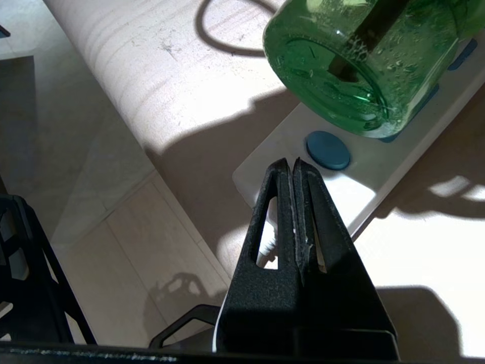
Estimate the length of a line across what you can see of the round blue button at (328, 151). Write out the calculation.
Actual span: about 2.0 cm
Edge pixels: (307, 135), (348, 166)
Span in the image = sqrt((348 - 307)^2 + (166 - 135)^2) = 51 px
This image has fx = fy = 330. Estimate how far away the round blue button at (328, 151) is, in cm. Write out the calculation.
Distance from the camera = focal length * actual span / span in the image = 330 * 2.0 / 51 = 12.9 cm
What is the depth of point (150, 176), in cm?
104.3
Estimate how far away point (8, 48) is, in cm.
151.5
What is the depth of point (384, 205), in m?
0.14
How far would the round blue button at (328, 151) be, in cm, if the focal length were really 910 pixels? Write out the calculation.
Distance from the camera = focal length * actual span / span in the image = 910 * 2.0 / 51 = 35.7 cm
